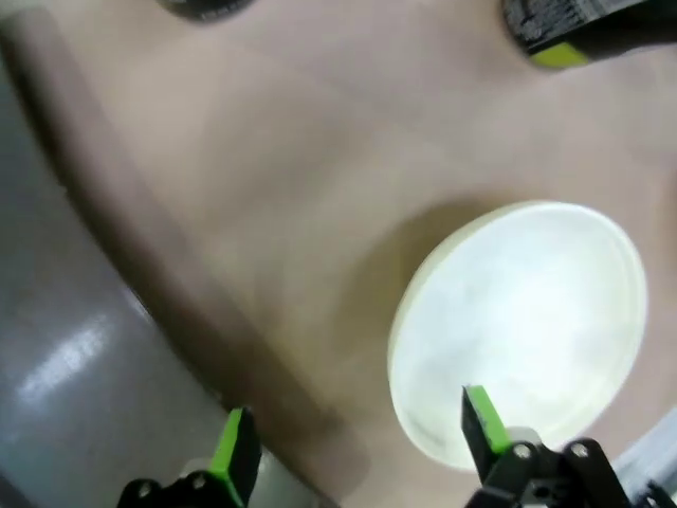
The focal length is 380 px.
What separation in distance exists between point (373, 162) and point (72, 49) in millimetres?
153

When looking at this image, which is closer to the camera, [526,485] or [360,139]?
[526,485]

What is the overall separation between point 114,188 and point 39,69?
8.0 cm

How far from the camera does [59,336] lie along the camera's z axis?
16.3cm

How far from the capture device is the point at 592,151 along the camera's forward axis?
15.5cm

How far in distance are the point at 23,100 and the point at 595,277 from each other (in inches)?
10.88

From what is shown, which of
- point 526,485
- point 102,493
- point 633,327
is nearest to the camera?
point 526,485

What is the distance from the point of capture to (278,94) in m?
0.144

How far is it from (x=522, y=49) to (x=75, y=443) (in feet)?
1.083

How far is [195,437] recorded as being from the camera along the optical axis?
182mm

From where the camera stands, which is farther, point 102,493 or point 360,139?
point 102,493

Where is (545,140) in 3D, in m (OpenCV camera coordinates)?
(0.095, -0.055, 0.153)

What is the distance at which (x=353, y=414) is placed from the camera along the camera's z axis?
0.608ft

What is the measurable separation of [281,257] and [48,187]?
0.392ft

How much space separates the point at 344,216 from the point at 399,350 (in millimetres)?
60

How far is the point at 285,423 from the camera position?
0.186m

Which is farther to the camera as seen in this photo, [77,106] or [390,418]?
[390,418]

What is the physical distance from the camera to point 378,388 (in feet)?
0.596

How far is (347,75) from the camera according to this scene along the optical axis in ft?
0.468

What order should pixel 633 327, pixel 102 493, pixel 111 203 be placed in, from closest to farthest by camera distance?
pixel 633 327 < pixel 111 203 < pixel 102 493

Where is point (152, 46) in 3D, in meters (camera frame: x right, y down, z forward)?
(-0.080, -0.092, 0.134)

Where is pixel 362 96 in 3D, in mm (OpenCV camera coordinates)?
(10, -66, 145)

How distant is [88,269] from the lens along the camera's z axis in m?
0.154
